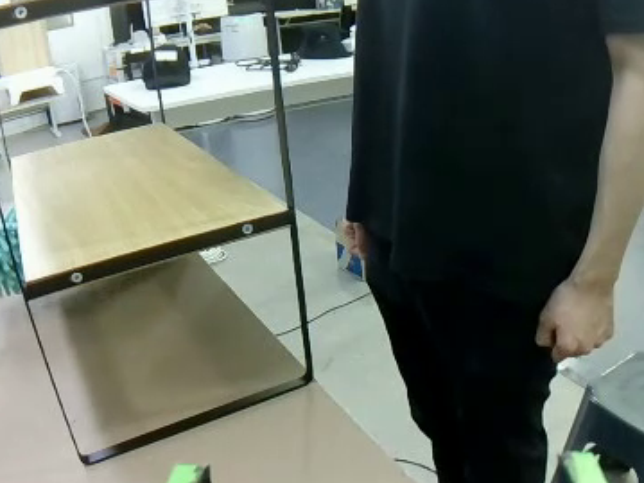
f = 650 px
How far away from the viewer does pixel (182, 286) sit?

approximately 0.74 metres

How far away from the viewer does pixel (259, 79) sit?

approximately 2.07 metres

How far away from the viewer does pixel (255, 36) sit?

approximately 5.29 metres

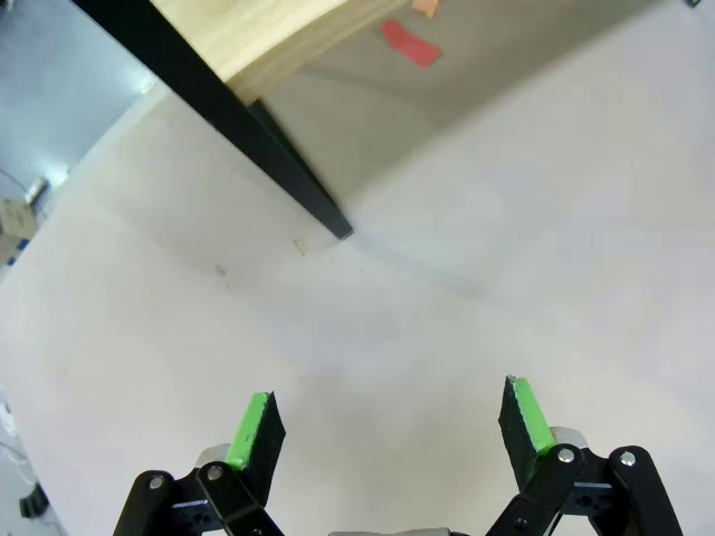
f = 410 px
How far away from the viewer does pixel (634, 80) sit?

approximately 0.23 metres

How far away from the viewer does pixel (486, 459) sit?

approximately 0.22 metres

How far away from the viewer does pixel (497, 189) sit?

approximately 0.24 metres

